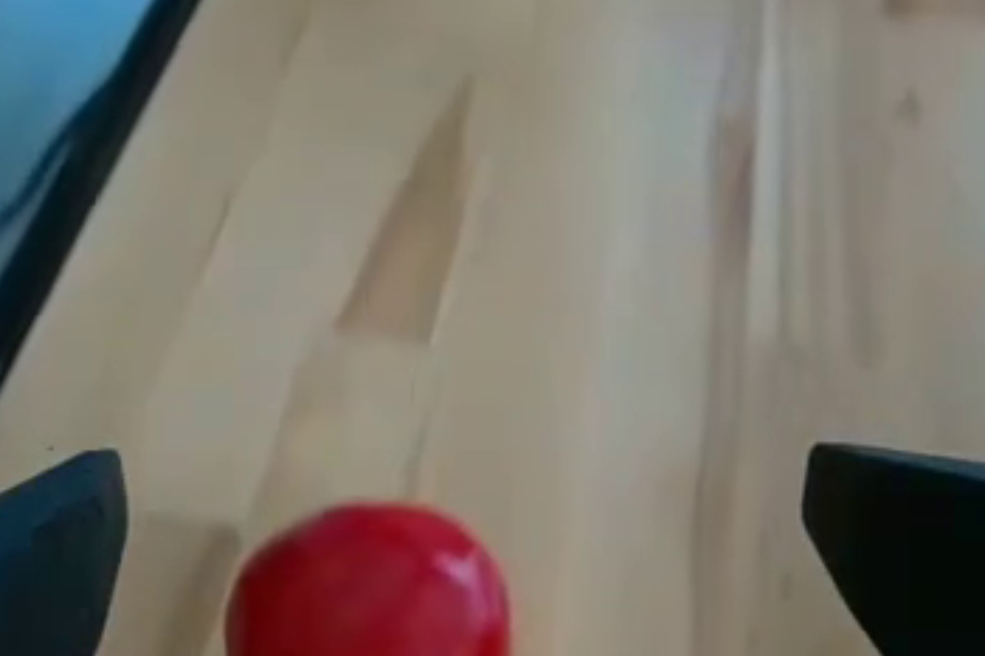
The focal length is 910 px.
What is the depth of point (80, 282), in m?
0.309
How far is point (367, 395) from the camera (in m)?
0.275
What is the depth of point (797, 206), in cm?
29.6
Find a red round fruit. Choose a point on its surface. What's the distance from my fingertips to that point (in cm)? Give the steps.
Where the fingertips would meet: pixel (473, 485), depth ≈ 10.9 cm
Red round fruit: pixel (364, 617), depth ≈ 18.9 cm
Ahead = object depth − fingertip depth = 18.9 − 10.9 = 8.0 cm
Right of the fingertips ≈ -1.5 cm
Down from the fingertips ≈ 4.1 cm
Distance = √(ahead² + right² + down²) = √(8.0² + (-1.5)² + 4.1²) = 9.1 cm
